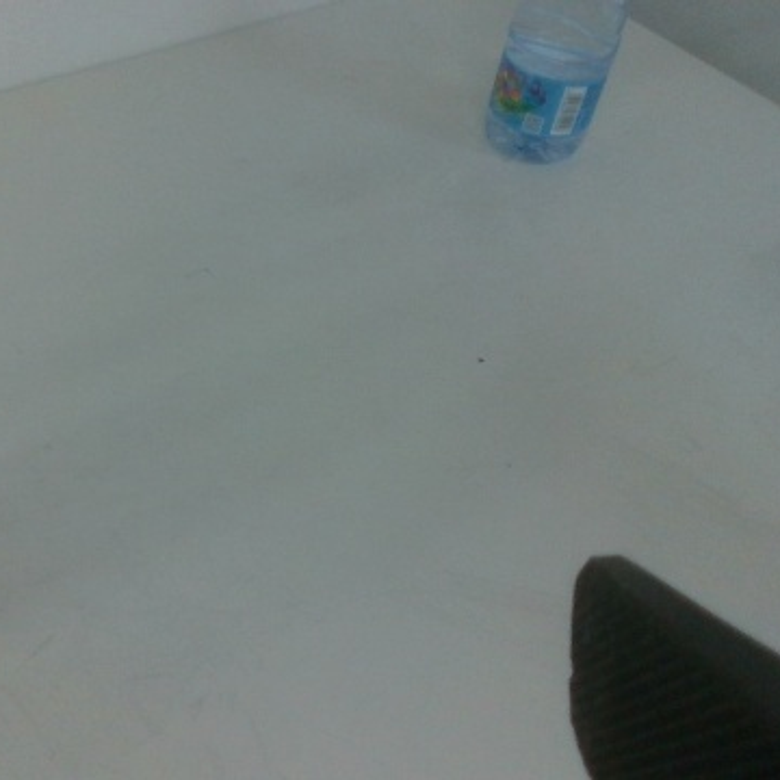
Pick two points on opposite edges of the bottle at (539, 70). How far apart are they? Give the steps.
Actual size ≈ 6.3 cm
Edge pixels: (499, 59), (603, 88)
Size in pixels = √((603 − 499)² + (88 − 59)²) = 108 px
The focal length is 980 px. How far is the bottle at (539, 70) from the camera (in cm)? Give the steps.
Depth = focal length × actual size ÷ size in pixels = 980 × 6.3 ÷ 108 = 57.2 cm
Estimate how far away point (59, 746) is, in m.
0.369
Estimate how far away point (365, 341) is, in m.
0.534
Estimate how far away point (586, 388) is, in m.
0.511
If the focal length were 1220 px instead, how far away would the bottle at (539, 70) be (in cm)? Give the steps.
Depth = focal length × actual size ÷ size in pixels = 1220 × 6.3 ÷ 108 = 71.2 cm
